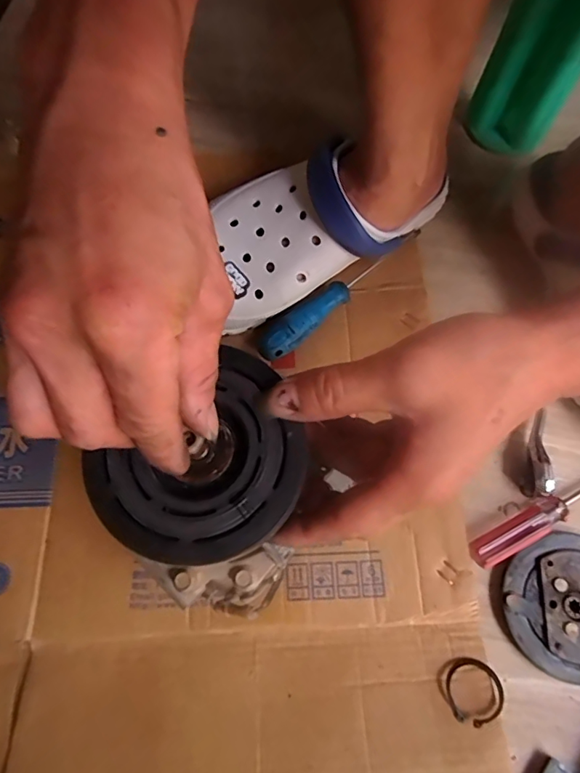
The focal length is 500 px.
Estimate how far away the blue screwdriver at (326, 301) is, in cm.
45.3
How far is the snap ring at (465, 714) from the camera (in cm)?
34.8
